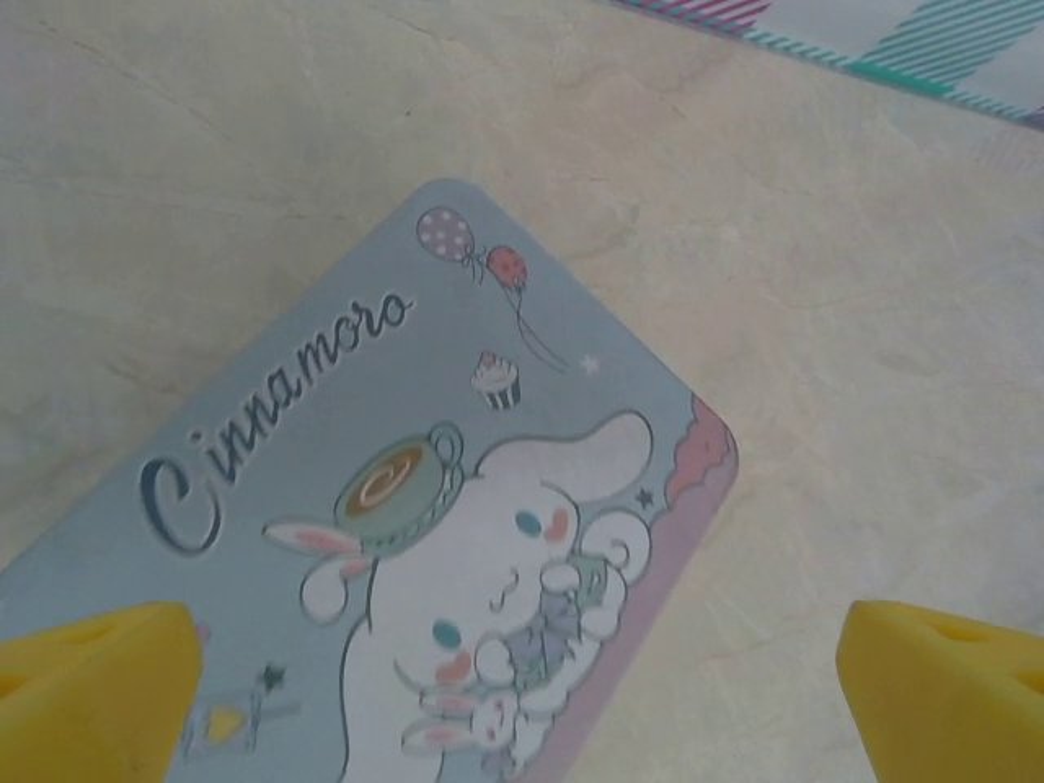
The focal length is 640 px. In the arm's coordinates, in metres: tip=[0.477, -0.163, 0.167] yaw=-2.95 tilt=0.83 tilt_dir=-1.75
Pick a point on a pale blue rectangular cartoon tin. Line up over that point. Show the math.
Pale blue rectangular cartoon tin: pixel (426, 517)
Where the gripper would land: (410, 620)
Offset right in the picture: about 0.003 m
Offset up in the picture: about 0.025 m
Picture right, in the arm's axes = (cos(yaw), sin(yaw)) = (cos(-2.95), sin(-2.95)) = (-0.982, -0.190)
Picture up, in the arm's axes = (-sin(yaw), cos(yaw)) = (0.190, -0.982)
Move = offset right * picture right + offset up * picture up = 0.003 * (-0.982, -0.190) + 0.025 * (0.190, -0.982) = (0.002, -0.025) m
Goal = tip + move = (0.477, -0.163) + (0.002, -0.025) = (0.479, -0.188) m
Distance to move = sqrt(0.002^2 + (-0.025)^2) = 0.025 m
Lined up already (within 0.02 m)? 0.025 >= 0.02, so no
